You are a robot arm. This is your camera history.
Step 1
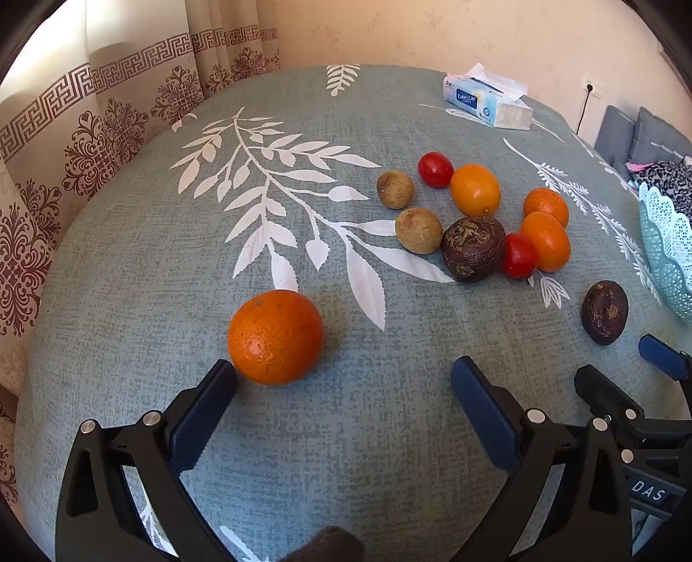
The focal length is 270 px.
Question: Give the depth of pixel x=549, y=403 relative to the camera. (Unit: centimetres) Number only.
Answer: 9.2

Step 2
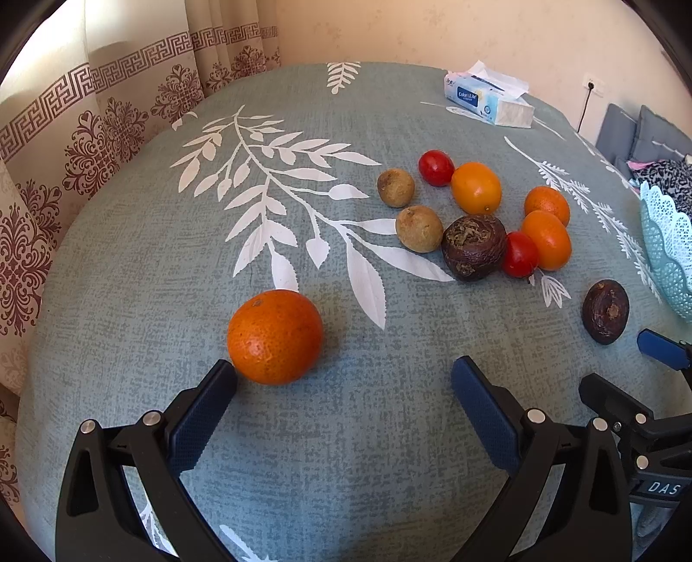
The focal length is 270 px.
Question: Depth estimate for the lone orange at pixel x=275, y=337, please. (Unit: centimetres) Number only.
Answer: 8.7

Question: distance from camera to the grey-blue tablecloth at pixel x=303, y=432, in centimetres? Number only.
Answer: 9.5

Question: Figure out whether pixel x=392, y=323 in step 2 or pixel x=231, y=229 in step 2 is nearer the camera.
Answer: pixel x=392, y=323 in step 2

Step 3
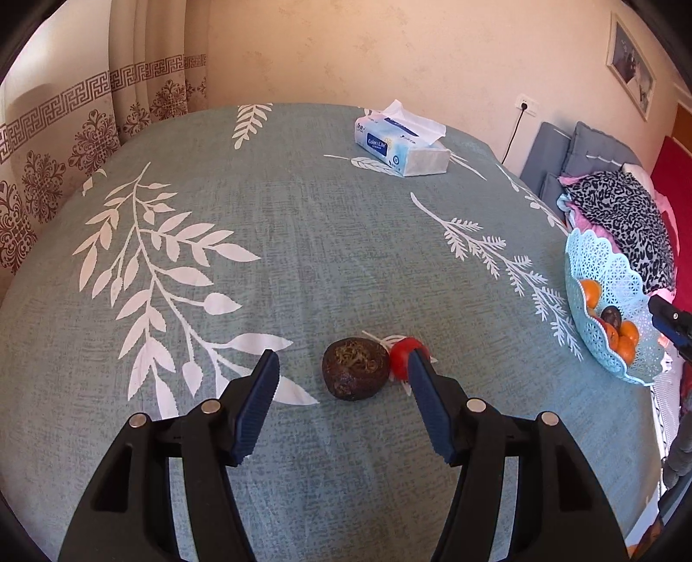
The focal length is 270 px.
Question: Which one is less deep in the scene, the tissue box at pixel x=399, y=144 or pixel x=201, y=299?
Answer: pixel x=201, y=299

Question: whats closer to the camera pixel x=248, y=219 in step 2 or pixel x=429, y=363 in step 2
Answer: pixel x=429, y=363 in step 2

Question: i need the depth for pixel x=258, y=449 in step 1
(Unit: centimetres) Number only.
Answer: 9.0

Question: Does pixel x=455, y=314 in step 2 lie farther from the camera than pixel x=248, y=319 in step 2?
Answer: Yes

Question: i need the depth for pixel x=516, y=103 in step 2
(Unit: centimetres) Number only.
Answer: 24.3

